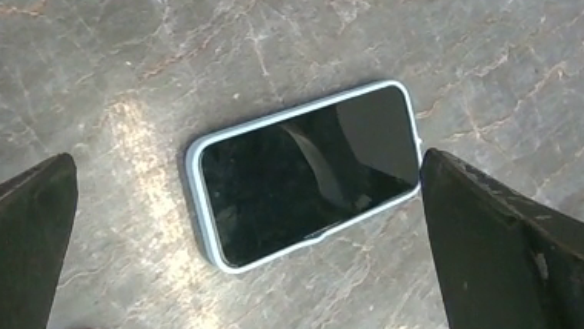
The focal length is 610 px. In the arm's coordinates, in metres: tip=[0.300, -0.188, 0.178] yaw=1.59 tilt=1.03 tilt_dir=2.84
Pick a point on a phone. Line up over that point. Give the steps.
Phone: at (278, 182)
Going straight down, the gripper lands at: (96, 153)
Offset right in the image ≈ 0.099 m
Offset up in the image ≈ -0.017 m
Image right, in the arm's axes = (cos(yaw), sin(yaw)) = (cos(1.59), sin(1.59)) = (-0.019, 1.000)
Image up, in the arm's axes = (-sin(yaw), cos(yaw)) = (-1.000, -0.019)
Move = offset right × image right + offset up × image up = 0.099 × (-0.019, 1.000) + (-0.017) × (-1.000, -0.019) = (0.015, 0.099) m
Target = tip + move = (0.300, -0.188) + (0.015, 0.099) = (0.315, -0.089) m
Distance to move = √(0.015² + 0.099²) = 0.100 m
Lined up before the move (within 0.02 m)? 0.100 ≥ 0.02, so no
